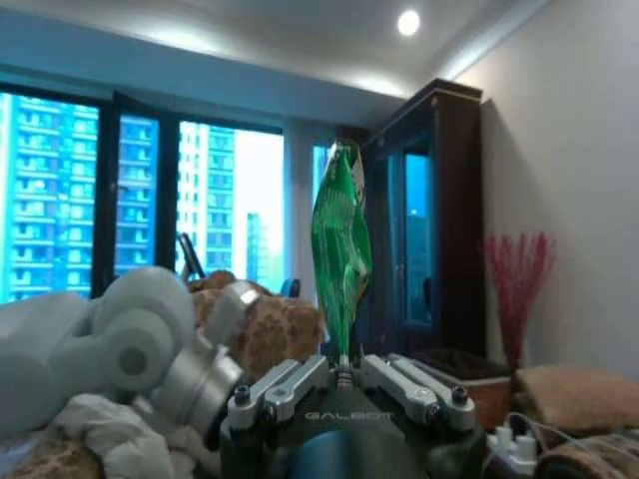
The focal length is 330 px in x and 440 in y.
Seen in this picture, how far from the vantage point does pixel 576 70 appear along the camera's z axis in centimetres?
182.6

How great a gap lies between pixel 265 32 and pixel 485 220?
81.40 inches

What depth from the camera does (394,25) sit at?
8.510 ft

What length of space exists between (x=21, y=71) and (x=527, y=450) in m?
4.371

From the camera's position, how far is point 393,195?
9.151 feet

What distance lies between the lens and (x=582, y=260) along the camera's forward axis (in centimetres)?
176.3

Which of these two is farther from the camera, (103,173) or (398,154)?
(103,173)

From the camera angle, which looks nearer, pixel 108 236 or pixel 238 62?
pixel 238 62

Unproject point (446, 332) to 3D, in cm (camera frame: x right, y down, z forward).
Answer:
(86.5, 45.2, 225.6)

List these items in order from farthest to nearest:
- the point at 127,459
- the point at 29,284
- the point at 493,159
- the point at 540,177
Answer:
the point at 29,284 > the point at 493,159 > the point at 540,177 > the point at 127,459

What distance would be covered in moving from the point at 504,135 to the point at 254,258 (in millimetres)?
2595

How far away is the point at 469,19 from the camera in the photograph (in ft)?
8.199

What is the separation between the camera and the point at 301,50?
2761mm

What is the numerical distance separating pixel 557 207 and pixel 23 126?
439.0 cm

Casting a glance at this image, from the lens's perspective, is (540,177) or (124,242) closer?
(540,177)

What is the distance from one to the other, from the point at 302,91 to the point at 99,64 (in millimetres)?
1680

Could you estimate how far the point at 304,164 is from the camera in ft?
12.407

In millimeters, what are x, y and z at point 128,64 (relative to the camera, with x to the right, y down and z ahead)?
(-1598, -1123, 2652)

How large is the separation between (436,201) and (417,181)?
0.352m

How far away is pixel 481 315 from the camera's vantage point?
234.9 centimetres

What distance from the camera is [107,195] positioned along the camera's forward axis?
10.541ft

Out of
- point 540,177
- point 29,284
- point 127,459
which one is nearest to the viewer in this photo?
point 127,459

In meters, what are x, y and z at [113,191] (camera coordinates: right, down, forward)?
(-2.100, -0.415, 3.241)
